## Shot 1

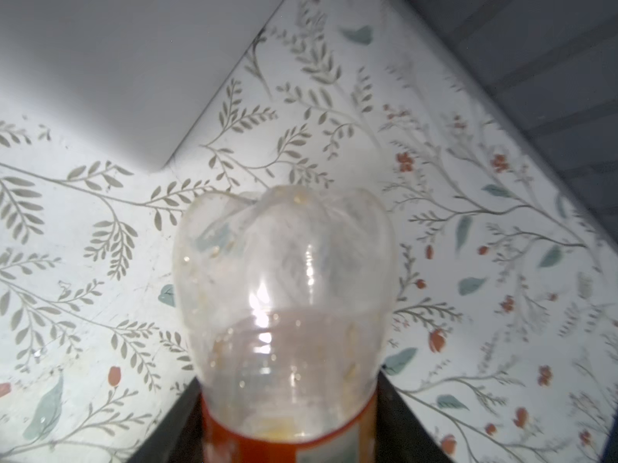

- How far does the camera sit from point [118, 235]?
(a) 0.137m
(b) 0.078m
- (a) 0.137m
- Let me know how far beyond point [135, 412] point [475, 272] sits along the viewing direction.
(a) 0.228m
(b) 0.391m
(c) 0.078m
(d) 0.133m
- (c) 0.078m
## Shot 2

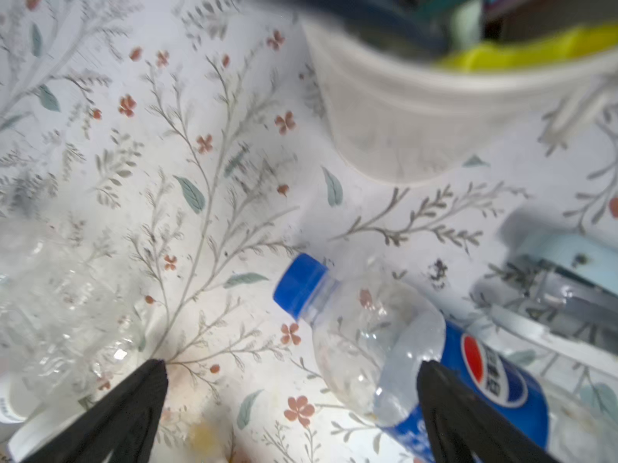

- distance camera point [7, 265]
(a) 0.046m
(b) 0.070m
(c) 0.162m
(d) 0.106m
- (c) 0.162m
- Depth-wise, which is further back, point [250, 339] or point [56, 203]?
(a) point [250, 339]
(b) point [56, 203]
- (b) point [56, 203]
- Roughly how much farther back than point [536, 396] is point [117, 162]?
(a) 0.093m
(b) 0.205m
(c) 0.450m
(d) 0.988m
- (a) 0.093m
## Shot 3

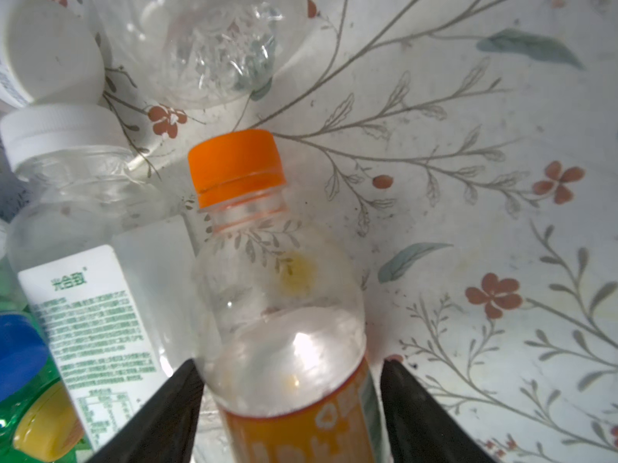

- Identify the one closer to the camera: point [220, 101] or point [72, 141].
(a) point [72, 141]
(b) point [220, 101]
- (a) point [72, 141]
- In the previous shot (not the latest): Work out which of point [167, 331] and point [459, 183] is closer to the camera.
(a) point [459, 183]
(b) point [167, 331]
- (a) point [459, 183]
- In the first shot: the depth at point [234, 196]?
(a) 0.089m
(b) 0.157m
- (b) 0.157m
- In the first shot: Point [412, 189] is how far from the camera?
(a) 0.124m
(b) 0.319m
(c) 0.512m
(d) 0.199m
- (d) 0.199m
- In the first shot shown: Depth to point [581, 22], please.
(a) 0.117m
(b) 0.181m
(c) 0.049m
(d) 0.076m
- (b) 0.181m
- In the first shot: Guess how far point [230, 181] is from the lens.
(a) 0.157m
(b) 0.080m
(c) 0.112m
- (a) 0.157m
